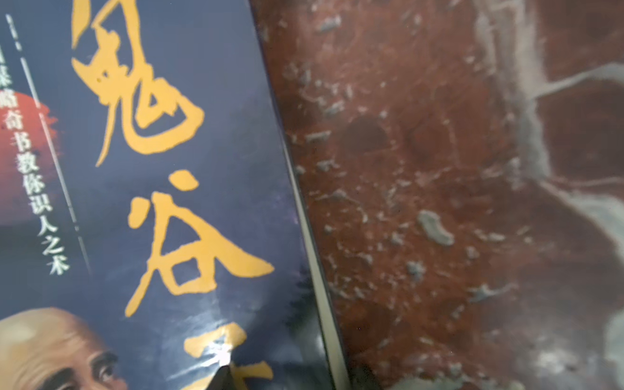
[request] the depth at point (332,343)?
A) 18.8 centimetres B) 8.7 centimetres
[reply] B
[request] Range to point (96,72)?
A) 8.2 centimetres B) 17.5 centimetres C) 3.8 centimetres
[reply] A
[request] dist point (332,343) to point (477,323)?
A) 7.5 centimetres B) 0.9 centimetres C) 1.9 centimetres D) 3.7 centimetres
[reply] D
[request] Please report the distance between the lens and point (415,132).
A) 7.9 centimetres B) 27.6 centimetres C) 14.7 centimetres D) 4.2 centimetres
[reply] A
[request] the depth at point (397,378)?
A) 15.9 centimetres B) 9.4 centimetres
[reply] B
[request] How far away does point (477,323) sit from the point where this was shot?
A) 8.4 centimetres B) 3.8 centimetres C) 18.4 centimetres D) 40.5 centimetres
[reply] A
